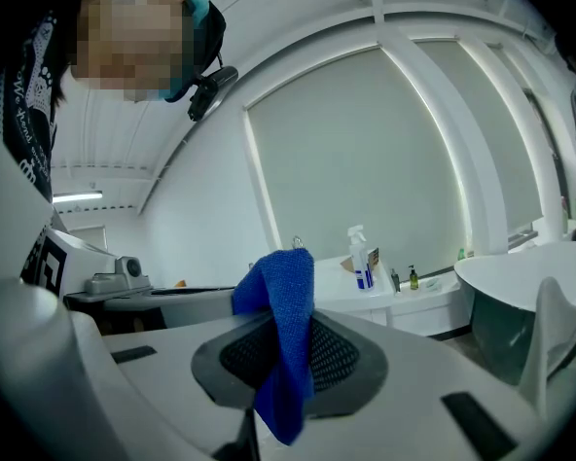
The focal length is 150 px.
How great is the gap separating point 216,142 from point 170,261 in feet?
7.143

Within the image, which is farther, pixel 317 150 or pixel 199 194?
pixel 199 194

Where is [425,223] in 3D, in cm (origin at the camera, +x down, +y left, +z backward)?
(-5.8, -98.2, -81.2)

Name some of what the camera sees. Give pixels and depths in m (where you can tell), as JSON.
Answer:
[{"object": "white bathtub", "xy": [531, 300]}, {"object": "cabinet", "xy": [389, 307]}, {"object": "cloth", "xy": [284, 331], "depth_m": 0.082}]

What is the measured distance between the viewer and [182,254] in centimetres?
195.6

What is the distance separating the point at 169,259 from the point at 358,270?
2999 millimetres

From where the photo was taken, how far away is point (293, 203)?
4.031ft

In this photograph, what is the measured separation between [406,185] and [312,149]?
0.766 m

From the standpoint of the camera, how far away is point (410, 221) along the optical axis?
2.825ft

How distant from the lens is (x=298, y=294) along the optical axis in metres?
0.085

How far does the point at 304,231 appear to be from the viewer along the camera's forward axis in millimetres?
1212

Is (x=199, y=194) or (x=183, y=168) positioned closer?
(x=199, y=194)

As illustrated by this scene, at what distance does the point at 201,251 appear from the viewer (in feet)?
5.498

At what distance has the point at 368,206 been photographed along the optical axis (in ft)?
3.212

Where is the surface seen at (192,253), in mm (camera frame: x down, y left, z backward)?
(307, 1313, -1801)

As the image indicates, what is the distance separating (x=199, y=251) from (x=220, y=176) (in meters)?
0.966

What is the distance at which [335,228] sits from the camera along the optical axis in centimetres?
109.8

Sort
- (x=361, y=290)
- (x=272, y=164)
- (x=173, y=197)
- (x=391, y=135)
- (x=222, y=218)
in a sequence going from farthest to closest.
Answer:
(x=173, y=197) > (x=222, y=218) > (x=272, y=164) > (x=391, y=135) > (x=361, y=290)
